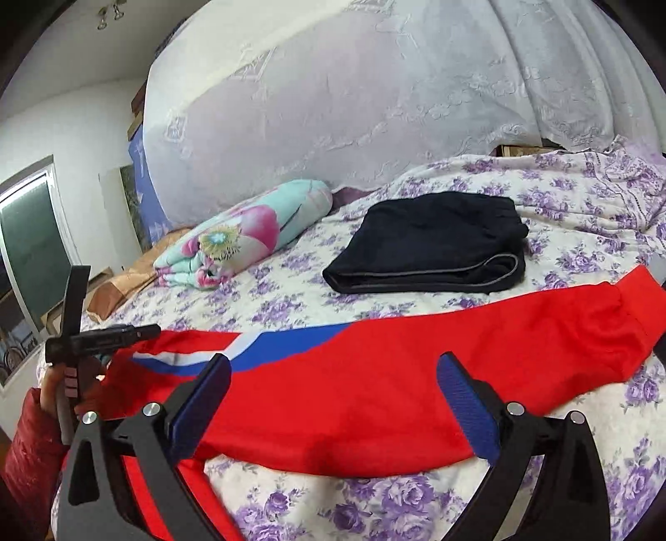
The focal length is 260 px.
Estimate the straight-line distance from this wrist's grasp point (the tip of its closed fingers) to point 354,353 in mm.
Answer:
91

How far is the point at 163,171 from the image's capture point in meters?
0.913

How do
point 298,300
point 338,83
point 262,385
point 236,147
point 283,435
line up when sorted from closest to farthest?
point 283,435 → point 262,385 → point 298,300 → point 338,83 → point 236,147

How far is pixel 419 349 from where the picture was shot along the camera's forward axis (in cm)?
19.5

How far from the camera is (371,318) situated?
264mm

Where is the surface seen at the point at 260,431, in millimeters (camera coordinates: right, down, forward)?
(-54, 108, 158)

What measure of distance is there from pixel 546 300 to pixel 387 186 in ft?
1.611

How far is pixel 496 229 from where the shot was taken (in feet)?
0.891

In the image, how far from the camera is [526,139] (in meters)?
0.372

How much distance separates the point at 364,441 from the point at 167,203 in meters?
1.302

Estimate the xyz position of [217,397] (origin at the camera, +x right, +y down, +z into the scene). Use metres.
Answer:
(-0.049, 0.047, 0.091)

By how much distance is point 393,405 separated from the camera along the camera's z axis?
5.83 inches

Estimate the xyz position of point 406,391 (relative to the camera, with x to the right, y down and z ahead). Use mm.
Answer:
(48, 73, 156)

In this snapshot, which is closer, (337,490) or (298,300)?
(337,490)

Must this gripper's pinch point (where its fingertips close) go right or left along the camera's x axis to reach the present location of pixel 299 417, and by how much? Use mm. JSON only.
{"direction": "left", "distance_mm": 26}

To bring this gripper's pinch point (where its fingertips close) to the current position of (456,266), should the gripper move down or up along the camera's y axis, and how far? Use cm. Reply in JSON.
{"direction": "up", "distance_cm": 5.7}

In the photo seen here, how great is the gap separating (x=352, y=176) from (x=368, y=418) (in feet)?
2.170

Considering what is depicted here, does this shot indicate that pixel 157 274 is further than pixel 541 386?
Yes

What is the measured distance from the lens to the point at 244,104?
0.656 meters

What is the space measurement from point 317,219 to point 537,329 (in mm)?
594

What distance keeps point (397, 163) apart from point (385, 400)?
0.586m

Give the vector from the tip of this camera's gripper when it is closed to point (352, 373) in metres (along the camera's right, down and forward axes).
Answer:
(0.012, 0.033, 0.060)

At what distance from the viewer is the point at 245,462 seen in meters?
0.143

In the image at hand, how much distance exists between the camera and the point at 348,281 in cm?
33.4

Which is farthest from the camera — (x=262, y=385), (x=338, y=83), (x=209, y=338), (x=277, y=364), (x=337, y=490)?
(x=338, y=83)

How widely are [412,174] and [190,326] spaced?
551 millimetres

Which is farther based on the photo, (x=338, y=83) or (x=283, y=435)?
(x=338, y=83)
